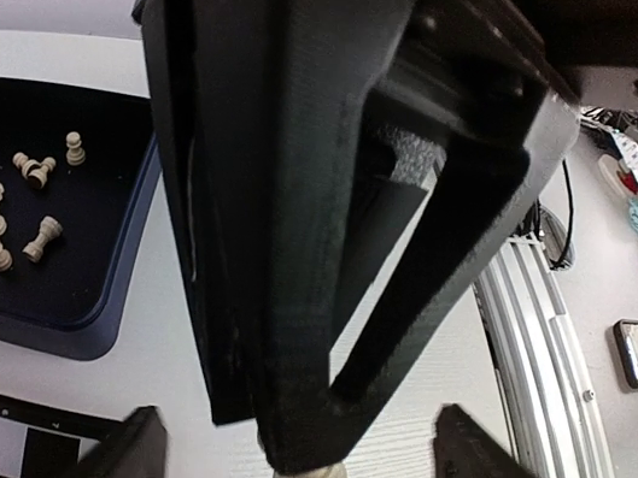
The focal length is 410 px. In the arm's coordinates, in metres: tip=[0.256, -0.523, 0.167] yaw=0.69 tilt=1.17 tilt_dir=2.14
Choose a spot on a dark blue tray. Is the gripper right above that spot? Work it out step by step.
Dark blue tray: pixel (122, 253)
Where the gripper would land: (297, 432)
Gap right in the image ≈ -0.076 m
Gap up in the image ≈ 0.107 m
Image right, in the arm's axes = (cos(yaw), sin(yaw)) = (cos(0.69), sin(0.69)) = (0.771, 0.637)
Image up, in the arm's axes = (-sin(yaw), cos(yaw)) = (-0.637, 0.771)
Move = gap right * image right + gap up * image up = -0.076 * (0.771, 0.637) + 0.107 * (-0.637, 0.771) = (-0.127, 0.034) m
Goal = tip + move = (0.256, -0.523) + (-0.127, 0.034) = (0.129, -0.489) m
Length of the move = sqrt((-0.127)^2 + 0.034^2) = 0.131 m
Lined up (within 0.02 m)? 0.131 >= 0.02, so no
